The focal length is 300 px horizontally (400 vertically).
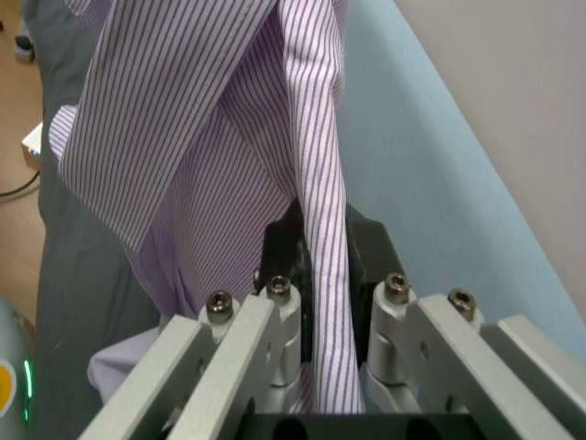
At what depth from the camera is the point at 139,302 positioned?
504 mm

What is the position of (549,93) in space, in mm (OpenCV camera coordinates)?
(432, -163, 490)

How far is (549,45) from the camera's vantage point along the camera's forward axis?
48.7 centimetres

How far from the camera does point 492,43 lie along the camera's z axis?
0.555 meters

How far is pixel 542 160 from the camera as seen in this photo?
0.503m

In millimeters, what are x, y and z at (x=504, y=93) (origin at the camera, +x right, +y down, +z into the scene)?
(394, -180, 543)

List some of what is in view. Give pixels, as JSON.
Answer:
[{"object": "shirt", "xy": [322, 285]}]

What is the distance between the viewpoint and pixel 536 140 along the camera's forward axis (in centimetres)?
50.9

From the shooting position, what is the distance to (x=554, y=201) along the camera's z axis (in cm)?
49.3

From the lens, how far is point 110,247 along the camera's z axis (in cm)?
51.9

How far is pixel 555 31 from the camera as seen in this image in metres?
0.481
